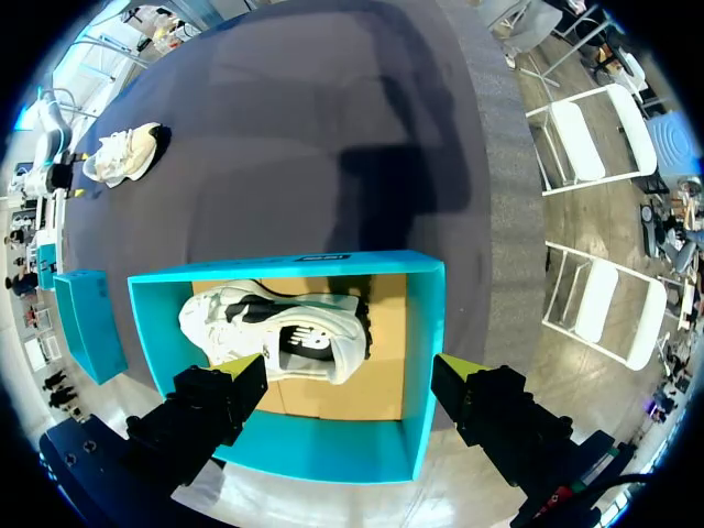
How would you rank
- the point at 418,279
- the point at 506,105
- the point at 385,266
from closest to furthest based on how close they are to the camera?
the point at 385,266
the point at 418,279
the point at 506,105

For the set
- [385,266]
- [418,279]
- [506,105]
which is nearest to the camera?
[385,266]

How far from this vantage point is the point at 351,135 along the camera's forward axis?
293 mm

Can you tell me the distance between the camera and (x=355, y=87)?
28.0cm

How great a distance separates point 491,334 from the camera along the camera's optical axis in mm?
315

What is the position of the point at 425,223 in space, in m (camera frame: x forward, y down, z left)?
(0.302, -0.062, -0.102)

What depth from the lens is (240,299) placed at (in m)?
0.280

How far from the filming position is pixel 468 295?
31.0cm

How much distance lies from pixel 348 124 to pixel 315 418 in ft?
1.589

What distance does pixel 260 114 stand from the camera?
29.6 centimetres

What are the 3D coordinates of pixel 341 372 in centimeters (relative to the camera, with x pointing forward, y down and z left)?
(20.3, 9.6, 0.8)

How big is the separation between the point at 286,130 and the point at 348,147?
102 mm

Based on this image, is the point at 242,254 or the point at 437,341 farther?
the point at 242,254

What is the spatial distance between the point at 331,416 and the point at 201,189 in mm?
450

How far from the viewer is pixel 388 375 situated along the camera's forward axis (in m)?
0.331

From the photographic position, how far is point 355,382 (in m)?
0.336

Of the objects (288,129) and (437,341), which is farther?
(288,129)

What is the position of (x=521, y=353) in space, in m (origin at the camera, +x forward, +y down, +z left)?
(0.315, 0.151, -0.309)

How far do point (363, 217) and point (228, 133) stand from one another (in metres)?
0.274

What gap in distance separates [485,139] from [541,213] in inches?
6.15

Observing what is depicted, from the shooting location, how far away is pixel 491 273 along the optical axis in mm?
304

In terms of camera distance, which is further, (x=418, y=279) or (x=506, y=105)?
(x=506, y=105)

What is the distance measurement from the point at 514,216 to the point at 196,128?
574mm
